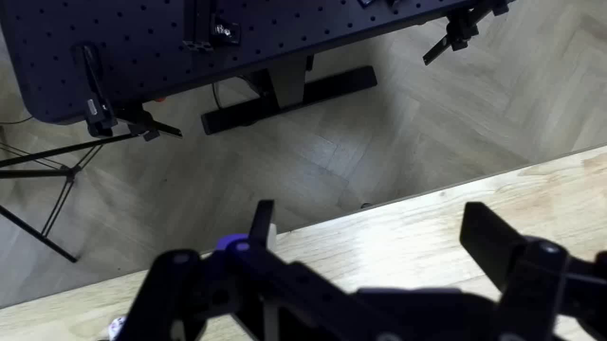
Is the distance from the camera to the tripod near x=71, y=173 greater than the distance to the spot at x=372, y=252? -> yes
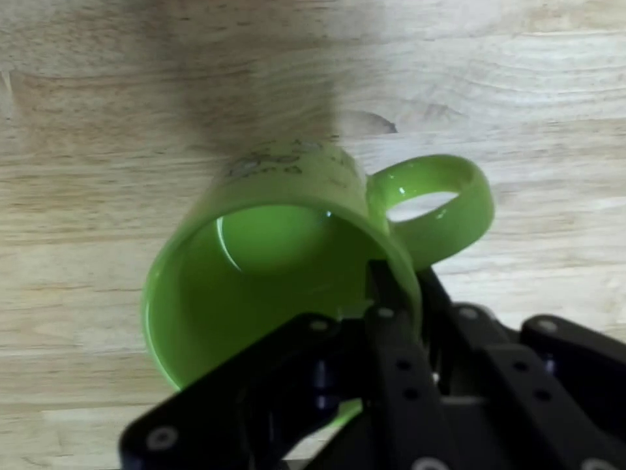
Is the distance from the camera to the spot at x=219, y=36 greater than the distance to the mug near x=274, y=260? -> yes
